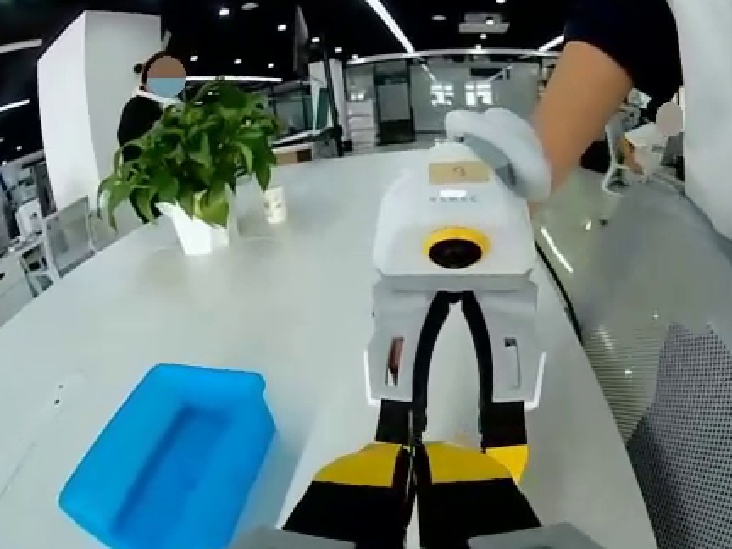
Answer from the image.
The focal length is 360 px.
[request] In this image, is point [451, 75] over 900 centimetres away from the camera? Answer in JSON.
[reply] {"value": false}
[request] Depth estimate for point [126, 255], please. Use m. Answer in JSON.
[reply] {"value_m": 0.814}
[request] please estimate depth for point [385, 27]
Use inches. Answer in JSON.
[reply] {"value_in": 177.1}
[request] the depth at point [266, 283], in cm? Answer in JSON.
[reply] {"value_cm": 51.9}
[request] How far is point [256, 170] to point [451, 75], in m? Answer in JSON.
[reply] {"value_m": 5.214}
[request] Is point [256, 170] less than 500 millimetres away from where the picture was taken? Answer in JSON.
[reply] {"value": false}
